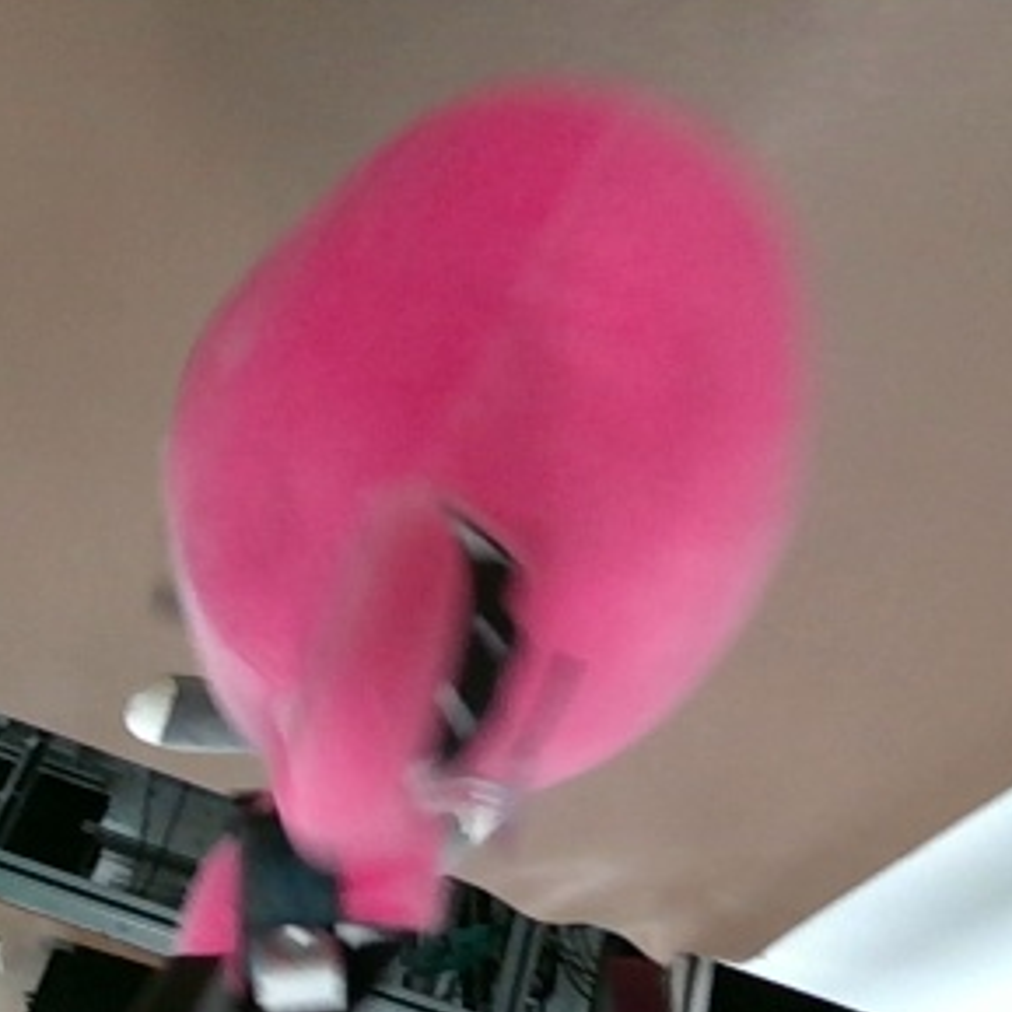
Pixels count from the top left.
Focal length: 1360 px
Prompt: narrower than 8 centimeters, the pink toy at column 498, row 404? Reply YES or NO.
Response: NO

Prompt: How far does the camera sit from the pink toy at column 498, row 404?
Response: 28.5 centimeters.

